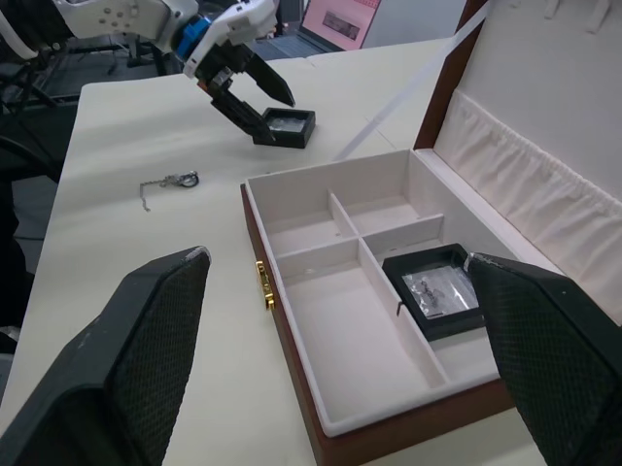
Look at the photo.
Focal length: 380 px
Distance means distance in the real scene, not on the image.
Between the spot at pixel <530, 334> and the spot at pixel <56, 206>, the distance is 453 mm.
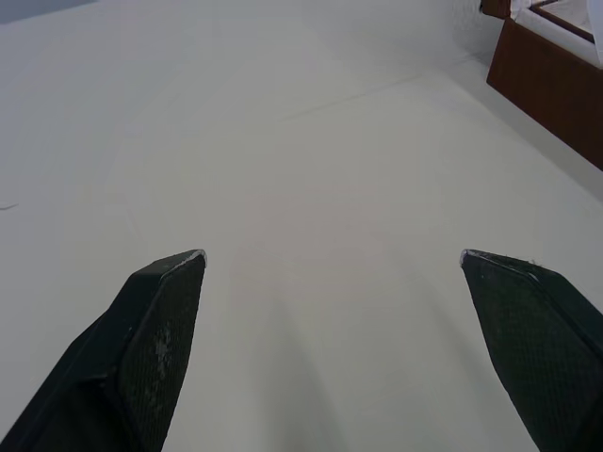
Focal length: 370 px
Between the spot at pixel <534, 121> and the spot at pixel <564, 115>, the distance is 24 mm.
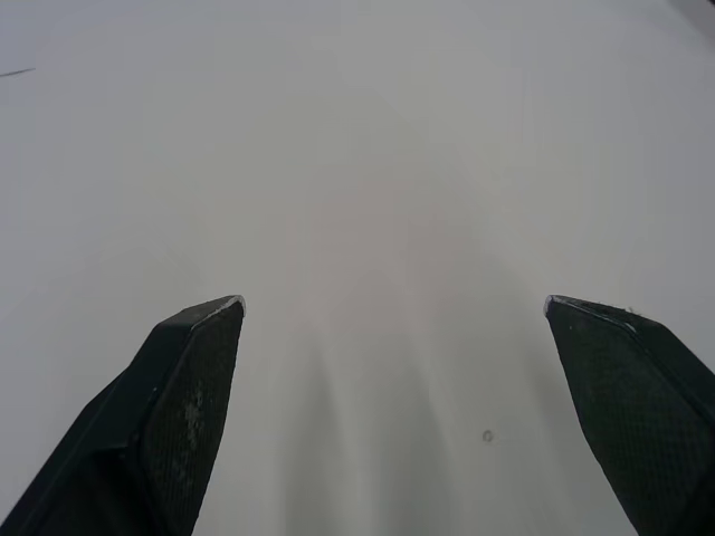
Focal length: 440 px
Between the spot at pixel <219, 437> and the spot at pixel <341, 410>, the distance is 72 mm.
